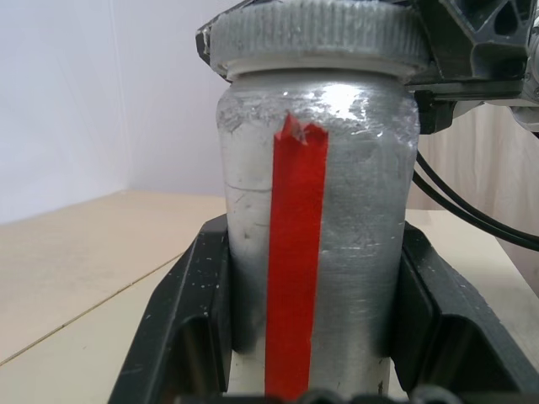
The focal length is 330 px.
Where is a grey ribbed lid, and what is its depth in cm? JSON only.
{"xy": [333, 34], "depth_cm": 5.4}
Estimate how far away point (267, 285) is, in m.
0.067
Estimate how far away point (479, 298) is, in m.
0.061
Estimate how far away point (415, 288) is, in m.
0.063
